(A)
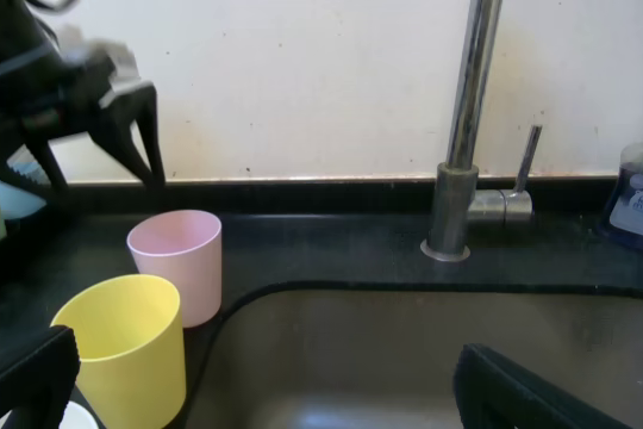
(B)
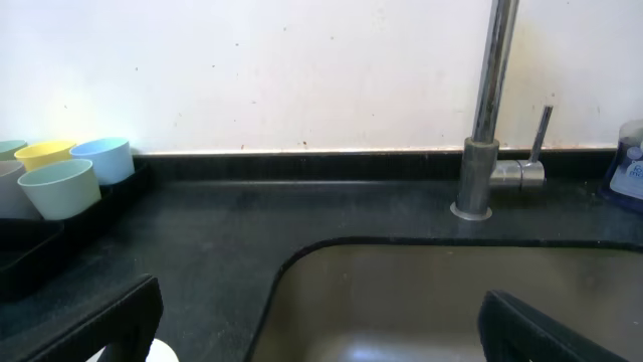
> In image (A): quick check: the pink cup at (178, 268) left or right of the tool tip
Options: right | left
left
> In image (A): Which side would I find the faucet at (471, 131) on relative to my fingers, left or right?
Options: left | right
right
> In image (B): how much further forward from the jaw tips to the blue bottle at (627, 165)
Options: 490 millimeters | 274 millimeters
274 millimeters
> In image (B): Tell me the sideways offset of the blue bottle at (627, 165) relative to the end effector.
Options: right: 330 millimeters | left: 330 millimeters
right: 330 millimeters
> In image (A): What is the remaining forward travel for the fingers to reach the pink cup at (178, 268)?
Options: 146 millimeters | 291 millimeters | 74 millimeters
146 millimeters
